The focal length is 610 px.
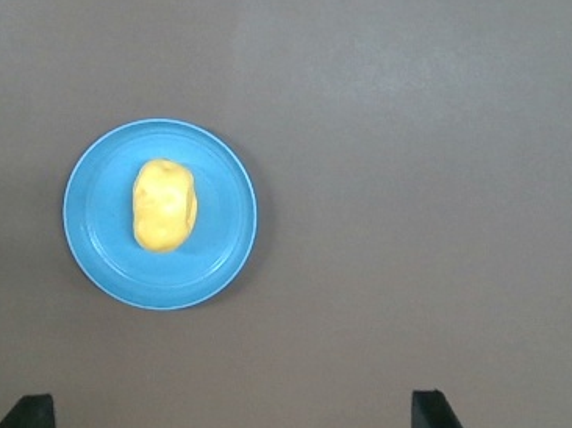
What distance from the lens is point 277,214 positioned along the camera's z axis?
2.111ft

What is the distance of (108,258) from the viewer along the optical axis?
63.6 cm

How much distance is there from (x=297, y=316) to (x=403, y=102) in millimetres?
255

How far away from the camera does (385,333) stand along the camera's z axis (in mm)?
667

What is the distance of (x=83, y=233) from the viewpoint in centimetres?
62.4

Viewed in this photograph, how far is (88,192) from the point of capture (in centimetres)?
62.0

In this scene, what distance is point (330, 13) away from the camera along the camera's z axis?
2.005ft

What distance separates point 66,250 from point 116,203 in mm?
78

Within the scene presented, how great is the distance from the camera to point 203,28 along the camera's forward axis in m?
0.611

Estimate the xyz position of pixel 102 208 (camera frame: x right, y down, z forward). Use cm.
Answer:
(-19.1, -0.6, 62.6)

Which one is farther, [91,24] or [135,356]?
[135,356]

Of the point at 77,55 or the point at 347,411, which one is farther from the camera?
the point at 347,411

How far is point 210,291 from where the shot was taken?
0.633 metres

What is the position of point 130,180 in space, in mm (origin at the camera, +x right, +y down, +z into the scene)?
(-162, -35, 625)

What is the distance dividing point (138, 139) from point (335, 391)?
0.346 m

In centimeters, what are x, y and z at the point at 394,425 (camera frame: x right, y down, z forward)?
(12.0, 23.5, 68.5)

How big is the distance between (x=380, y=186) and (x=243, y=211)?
0.147 m

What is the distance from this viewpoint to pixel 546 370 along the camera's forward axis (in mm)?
678

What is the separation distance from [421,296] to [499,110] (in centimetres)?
21.4

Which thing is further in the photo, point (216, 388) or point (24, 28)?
point (216, 388)

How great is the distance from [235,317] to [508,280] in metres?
0.298
